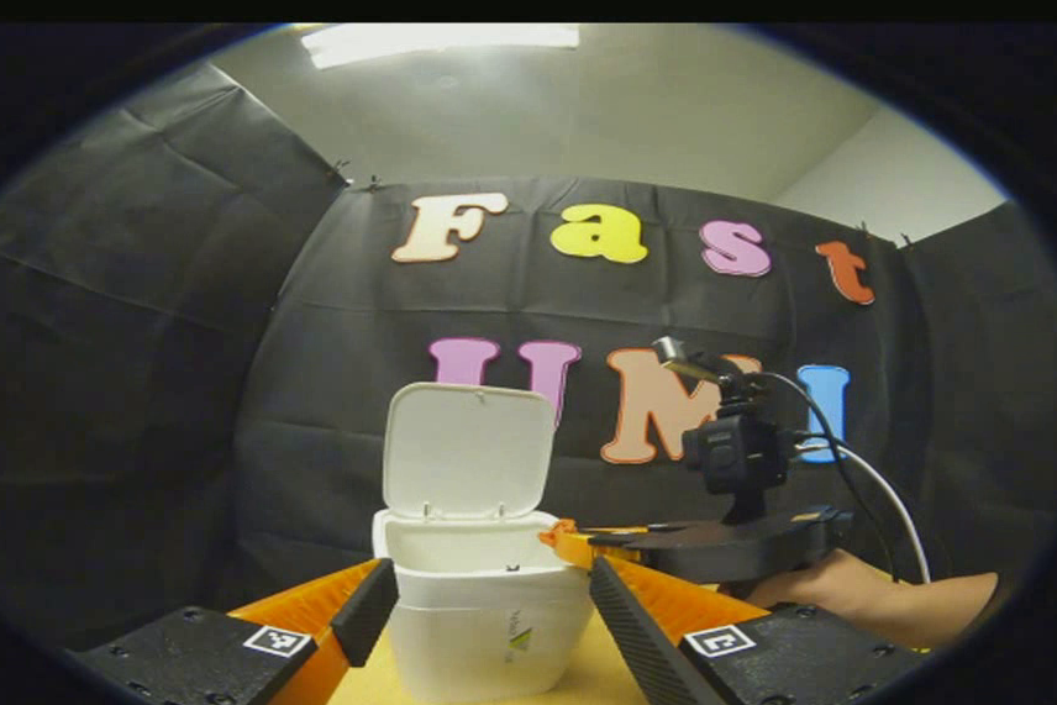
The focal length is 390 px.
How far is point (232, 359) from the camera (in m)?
0.763
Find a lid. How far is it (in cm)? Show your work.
Location: (469, 433)
Opposite edges: (385, 447), (550, 459)
Apparent size = √((550 - 385)² + (459 - 447)²) = 165 px
True size ≈ 19.4 cm
Distance = focal length × true size / apparent size = 390 × 19.4 / 165 = 45.9 cm
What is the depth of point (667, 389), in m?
0.764
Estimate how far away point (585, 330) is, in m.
0.816
